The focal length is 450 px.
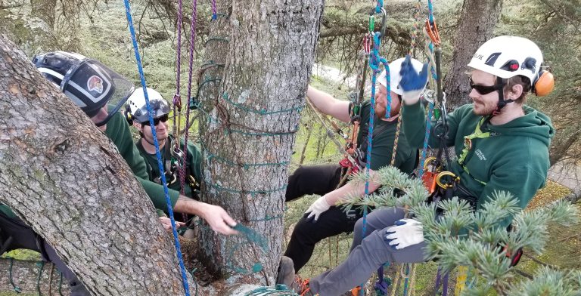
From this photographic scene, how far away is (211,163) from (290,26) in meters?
0.78

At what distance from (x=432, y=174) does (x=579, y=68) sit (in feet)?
10.5

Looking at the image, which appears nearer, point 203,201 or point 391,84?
point 203,201

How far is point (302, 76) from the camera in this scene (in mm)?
2012

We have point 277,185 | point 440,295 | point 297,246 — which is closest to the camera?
point 277,185

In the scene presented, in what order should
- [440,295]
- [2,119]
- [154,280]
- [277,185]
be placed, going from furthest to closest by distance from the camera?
1. [440,295]
2. [277,185]
3. [154,280]
4. [2,119]

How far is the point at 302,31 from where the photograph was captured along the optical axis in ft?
6.23

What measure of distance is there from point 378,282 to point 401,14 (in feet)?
10.7

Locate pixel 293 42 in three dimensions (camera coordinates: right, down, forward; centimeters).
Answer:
(1, -44, 191)

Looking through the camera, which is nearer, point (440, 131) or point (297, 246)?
point (440, 131)

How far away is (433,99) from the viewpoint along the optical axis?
238 cm

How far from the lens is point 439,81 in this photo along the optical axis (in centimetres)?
228

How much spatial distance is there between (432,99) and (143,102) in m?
2.10

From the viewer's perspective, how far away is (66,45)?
523 cm

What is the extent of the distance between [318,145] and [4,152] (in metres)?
5.61

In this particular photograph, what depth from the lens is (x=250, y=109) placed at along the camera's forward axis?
2018 mm

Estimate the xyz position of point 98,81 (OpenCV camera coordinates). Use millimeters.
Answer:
(-955, -333, 2262)

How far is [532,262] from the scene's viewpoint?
799 centimetres

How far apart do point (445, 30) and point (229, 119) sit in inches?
171

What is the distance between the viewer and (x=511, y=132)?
8.13 ft

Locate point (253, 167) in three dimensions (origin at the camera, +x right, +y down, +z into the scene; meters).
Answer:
(-0.17, 0.09, 2.13)

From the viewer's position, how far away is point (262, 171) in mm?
2154

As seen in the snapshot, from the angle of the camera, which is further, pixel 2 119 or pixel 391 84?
pixel 391 84
